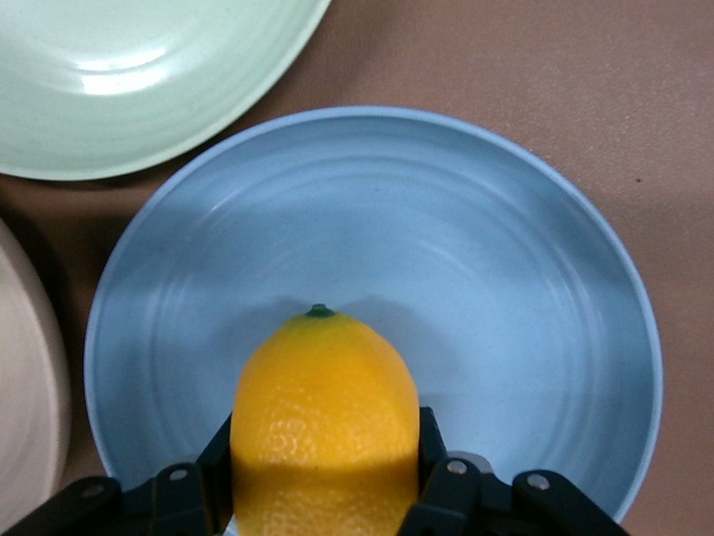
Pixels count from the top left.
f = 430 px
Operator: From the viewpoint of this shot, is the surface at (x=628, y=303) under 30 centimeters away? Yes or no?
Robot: yes
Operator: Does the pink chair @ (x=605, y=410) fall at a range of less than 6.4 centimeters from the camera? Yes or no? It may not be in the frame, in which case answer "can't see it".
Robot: can't see it
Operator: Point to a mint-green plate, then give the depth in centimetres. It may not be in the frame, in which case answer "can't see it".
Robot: (x=134, y=66), 14.6 centimeters
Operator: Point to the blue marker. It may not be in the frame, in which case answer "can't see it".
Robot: can't see it
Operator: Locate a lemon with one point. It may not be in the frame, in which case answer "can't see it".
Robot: (x=324, y=412)
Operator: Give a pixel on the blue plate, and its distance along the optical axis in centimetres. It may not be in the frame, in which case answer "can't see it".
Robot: (x=502, y=279), 15.2 centimeters
